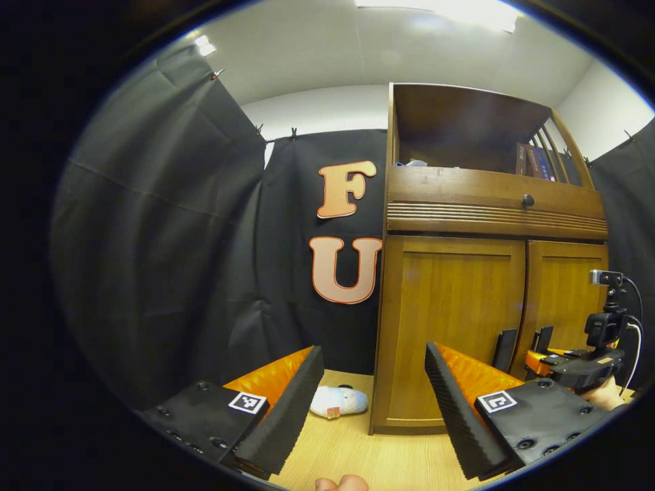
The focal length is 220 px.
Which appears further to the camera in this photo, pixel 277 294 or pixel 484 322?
pixel 277 294

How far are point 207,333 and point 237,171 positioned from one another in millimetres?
799

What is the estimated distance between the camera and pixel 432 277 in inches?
13.70

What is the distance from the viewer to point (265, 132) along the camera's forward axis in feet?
4.792

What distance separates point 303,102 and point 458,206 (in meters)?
1.917

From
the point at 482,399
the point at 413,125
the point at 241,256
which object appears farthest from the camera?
the point at 241,256

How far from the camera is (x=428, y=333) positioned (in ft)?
1.102

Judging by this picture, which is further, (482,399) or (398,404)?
(398,404)

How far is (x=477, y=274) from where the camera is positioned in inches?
12.58

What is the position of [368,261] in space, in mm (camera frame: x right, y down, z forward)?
(166, 74, 871)

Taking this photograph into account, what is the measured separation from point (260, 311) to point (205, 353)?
34.9 centimetres

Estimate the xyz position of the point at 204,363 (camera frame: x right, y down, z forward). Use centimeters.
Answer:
(-50.8, 50.0, 62.9)

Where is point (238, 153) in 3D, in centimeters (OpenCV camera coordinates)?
(-45.7, -50.2, 92.2)

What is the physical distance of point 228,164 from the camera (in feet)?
2.827

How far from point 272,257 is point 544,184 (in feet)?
3.405

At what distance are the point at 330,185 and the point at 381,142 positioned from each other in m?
0.387

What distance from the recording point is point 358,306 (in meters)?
0.877

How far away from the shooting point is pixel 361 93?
1.429 m

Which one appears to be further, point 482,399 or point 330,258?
point 330,258

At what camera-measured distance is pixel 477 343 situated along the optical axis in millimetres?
299

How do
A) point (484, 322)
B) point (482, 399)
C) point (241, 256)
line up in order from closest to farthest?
point (482, 399) < point (484, 322) < point (241, 256)

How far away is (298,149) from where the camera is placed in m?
1.161

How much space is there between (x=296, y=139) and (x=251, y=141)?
30.8cm
